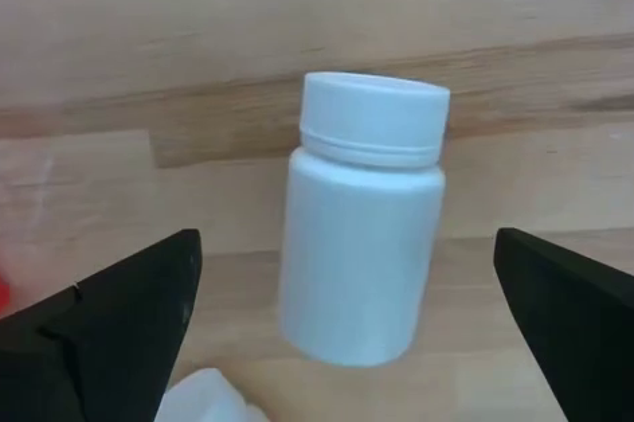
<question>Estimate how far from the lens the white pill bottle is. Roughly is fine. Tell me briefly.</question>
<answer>That's 0.10 m.</answer>
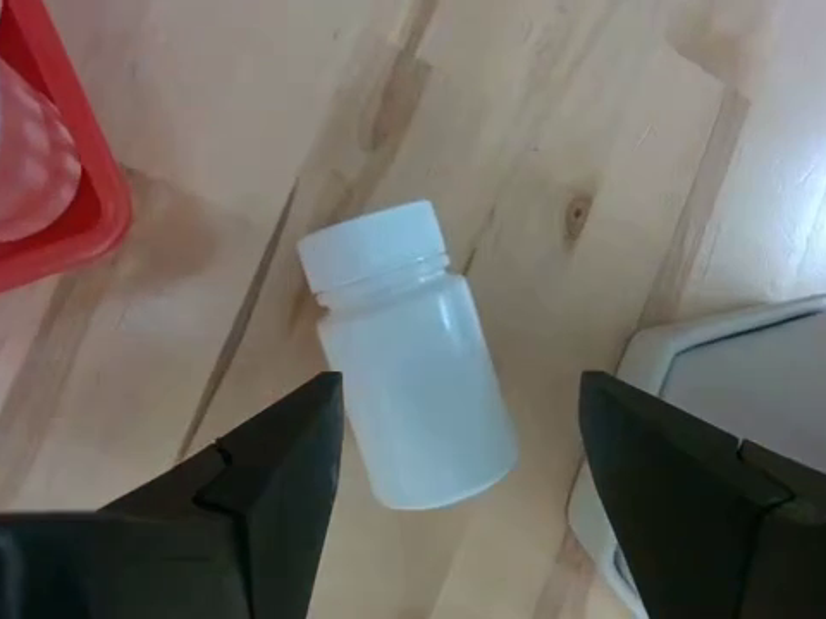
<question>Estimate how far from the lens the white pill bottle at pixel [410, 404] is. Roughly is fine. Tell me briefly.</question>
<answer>That's 0.13 m.</answer>
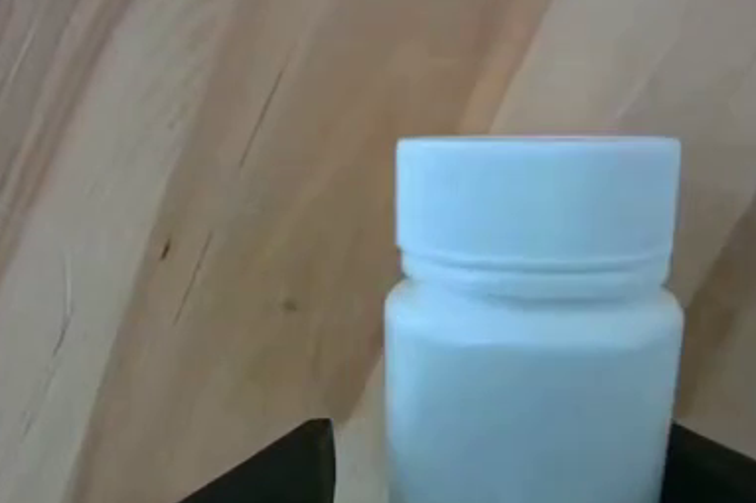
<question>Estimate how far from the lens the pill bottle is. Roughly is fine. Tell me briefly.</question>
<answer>That's 0.08 m.</answer>
